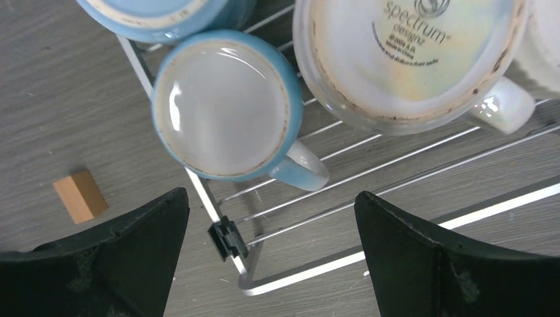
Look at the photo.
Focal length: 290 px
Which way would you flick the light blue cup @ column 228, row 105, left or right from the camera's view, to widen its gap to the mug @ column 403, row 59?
Left.
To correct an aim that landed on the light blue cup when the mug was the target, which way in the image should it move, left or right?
Right.
